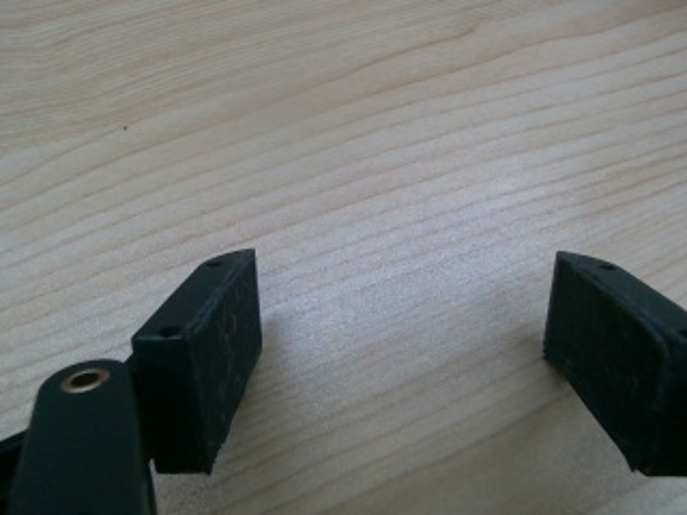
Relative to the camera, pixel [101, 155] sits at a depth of 13.7 centimeters.
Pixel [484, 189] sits 12.7 centimeters from the camera.
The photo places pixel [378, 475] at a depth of 9.2 centimeters.
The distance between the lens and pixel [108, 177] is 13.3 centimeters.
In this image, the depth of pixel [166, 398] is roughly 6.4 centimeters.
